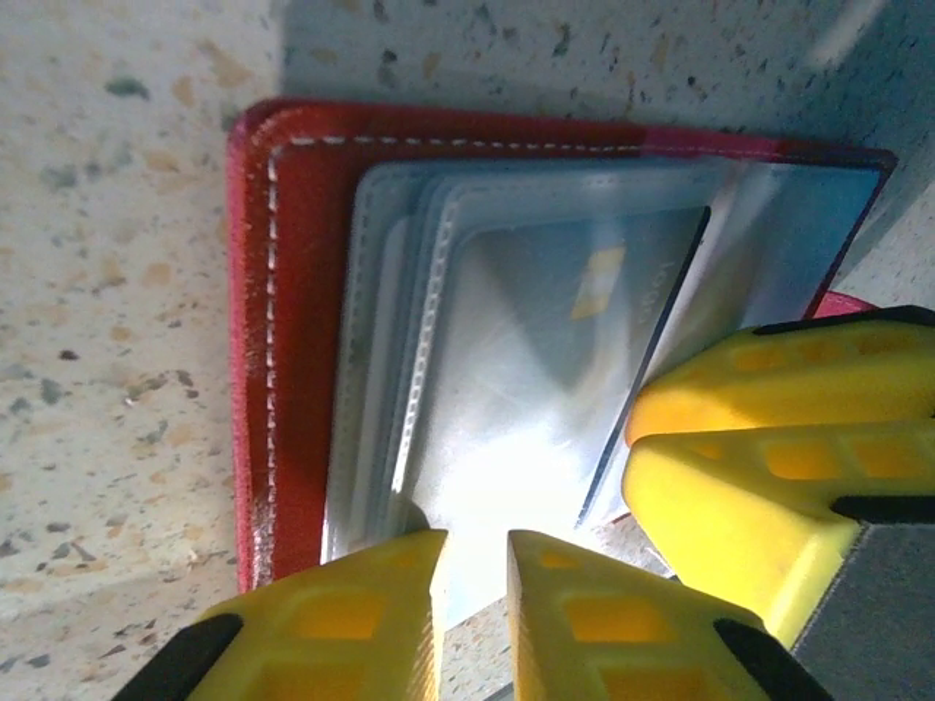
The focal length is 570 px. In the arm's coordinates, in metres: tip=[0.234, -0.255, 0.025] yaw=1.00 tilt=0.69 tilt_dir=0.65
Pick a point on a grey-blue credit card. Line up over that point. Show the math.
Grey-blue credit card: at (541, 336)
Where the gripper would land: (449, 528)
Gap right in the picture ≈ 0.018 m
Gap up in the picture ≈ 0.034 m
Picture right, in the arm's axes = (cos(yaw), sin(yaw)) = (cos(1.00), sin(1.00)) = (0.540, 0.841)
Picture up, in the arm's axes = (-sin(yaw), cos(yaw)) = (-0.841, 0.540)
Move = gap right × picture right + gap up × picture up = 0.018 × (0.540, 0.841) + 0.034 × (-0.841, 0.540) = (-0.019, 0.033) m
Goal = tip + move = (0.234, -0.255) + (-0.019, 0.033) = (0.215, -0.222) m
Length of the move = √((-0.019)² + 0.033²) = 0.038 m
Lined up to begin with (within 0.02 m)? 0.038 ≥ 0.02, so no
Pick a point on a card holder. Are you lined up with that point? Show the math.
Card holder: at (294, 292)
Where the gripper would land: (449, 528)
Gap right in the picture ≈ -0.015 m
Gap up in the picture ≈ 0.052 m
Picture right, in the arm's axes = (cos(yaw), sin(yaw)) = (cos(1.00), sin(1.00)) = (0.540, 0.841)
Picture up, in the arm's axes = (-sin(yaw), cos(yaw)) = (-0.841, 0.540)
Move = gap right × picture right + gap up × picture up = -0.015 × (0.540, 0.841) + 0.052 × (-0.841, 0.540) = (-0.052, 0.015) m
Goal = tip + move = (0.234, -0.255) + (-0.052, 0.015) = (0.182, -0.240) m
Length of the move = √((-0.052)² + 0.015²) = 0.054 m
Lined up (within 0.02 m)? 0.054 ≥ 0.02, so no
